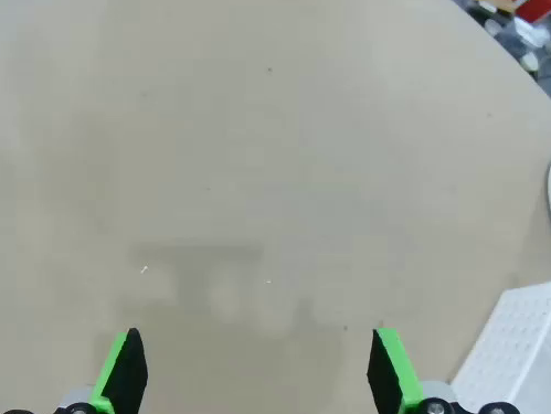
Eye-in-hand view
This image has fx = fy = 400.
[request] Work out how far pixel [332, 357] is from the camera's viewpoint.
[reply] about 9.8 in
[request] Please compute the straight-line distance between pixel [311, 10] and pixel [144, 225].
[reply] about 8.2 in
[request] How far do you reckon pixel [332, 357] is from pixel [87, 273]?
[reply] about 6.5 in
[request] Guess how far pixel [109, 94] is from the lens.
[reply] about 9.7 in
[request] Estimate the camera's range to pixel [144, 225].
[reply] about 9.4 in
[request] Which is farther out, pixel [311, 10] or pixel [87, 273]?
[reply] pixel [311, 10]
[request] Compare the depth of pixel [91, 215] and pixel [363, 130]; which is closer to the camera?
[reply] pixel [91, 215]
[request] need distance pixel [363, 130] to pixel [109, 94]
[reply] about 7.1 in
